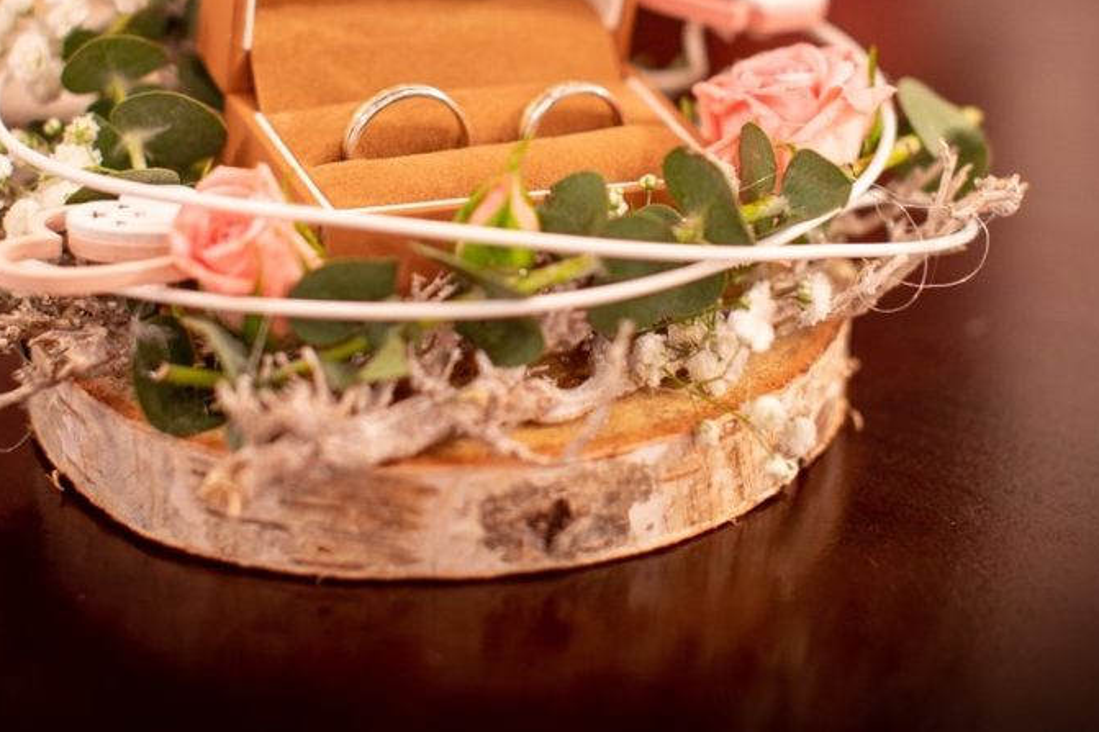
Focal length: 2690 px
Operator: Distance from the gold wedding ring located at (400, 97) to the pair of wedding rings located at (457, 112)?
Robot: 0.7 inches
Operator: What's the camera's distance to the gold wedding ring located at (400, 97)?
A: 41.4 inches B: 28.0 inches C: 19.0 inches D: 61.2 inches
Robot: C
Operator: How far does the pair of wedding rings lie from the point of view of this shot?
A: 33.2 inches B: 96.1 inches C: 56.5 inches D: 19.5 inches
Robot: D
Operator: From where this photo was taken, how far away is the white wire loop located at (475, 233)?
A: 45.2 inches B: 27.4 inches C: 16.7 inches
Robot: C
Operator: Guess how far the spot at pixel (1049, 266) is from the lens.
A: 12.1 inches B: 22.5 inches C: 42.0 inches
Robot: B
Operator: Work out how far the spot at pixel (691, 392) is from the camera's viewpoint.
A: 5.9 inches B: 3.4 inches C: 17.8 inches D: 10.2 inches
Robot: C
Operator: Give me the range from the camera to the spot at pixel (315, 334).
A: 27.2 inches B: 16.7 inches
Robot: B
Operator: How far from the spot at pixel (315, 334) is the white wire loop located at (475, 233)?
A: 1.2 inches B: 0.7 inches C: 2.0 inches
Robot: A
